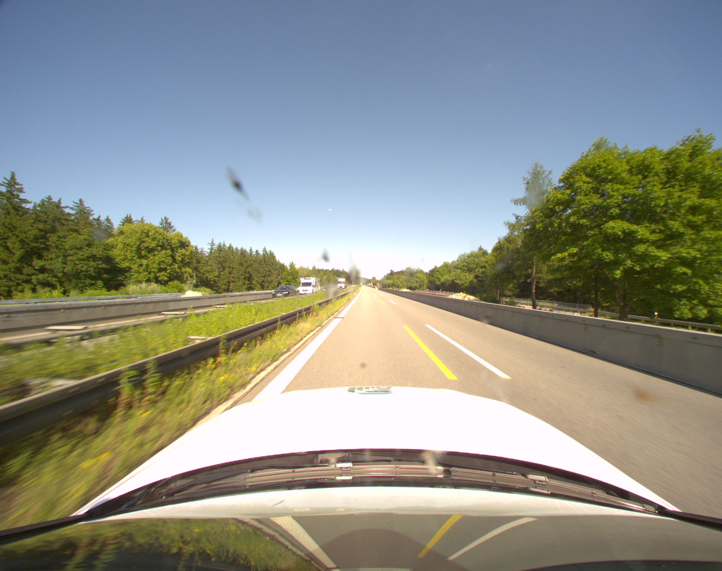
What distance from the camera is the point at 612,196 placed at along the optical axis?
10802mm

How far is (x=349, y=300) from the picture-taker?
87.8ft

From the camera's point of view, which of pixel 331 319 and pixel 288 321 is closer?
pixel 288 321

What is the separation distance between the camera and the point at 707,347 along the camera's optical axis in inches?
150

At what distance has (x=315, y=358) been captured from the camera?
5793 mm

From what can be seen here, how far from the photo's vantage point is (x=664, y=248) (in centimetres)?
1054

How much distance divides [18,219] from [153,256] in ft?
62.9

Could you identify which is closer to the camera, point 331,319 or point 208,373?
point 208,373

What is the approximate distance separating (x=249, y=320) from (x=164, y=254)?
220ft

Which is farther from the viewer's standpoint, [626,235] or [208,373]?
[626,235]

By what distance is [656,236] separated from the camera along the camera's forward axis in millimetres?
10067

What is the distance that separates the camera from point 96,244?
5371 centimetres

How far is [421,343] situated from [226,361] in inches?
178

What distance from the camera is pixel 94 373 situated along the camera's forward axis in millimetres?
2622

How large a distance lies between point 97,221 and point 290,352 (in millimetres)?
99663

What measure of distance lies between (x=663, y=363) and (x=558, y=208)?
10.4 meters

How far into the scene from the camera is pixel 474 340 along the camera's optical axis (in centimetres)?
739

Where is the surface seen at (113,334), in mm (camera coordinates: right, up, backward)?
(-3411, -673, -3654)

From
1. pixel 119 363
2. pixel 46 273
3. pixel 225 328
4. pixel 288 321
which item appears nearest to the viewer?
pixel 119 363

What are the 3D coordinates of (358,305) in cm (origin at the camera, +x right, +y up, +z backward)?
(-62, -167, -2117)

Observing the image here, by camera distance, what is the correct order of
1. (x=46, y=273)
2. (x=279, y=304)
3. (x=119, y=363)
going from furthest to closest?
(x=46, y=273), (x=279, y=304), (x=119, y=363)

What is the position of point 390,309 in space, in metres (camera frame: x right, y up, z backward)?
(1.57, -1.62, -17.45)

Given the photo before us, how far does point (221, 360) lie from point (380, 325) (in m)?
6.93
